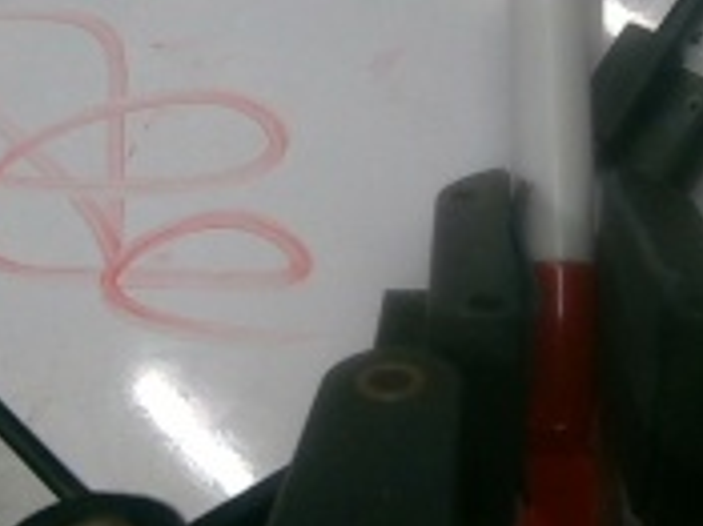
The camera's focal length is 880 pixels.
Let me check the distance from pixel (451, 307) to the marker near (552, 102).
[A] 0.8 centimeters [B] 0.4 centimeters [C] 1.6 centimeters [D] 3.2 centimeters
[D]
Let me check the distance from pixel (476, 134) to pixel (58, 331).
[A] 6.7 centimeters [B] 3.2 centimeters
[A]
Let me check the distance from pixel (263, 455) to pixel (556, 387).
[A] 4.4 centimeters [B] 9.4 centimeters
[A]
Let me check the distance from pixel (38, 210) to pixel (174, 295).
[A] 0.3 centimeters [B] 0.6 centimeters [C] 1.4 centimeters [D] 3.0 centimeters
[D]
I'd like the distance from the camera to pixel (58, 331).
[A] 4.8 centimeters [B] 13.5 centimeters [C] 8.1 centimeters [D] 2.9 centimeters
[B]
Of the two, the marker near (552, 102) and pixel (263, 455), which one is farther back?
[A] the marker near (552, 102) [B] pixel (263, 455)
[B]
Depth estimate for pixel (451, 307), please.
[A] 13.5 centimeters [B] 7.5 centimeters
[B]
